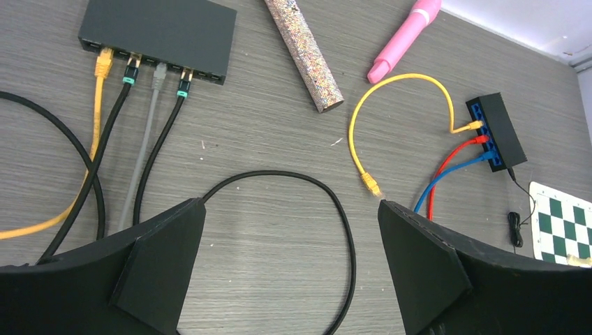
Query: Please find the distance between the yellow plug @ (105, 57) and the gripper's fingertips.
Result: 31.0 cm
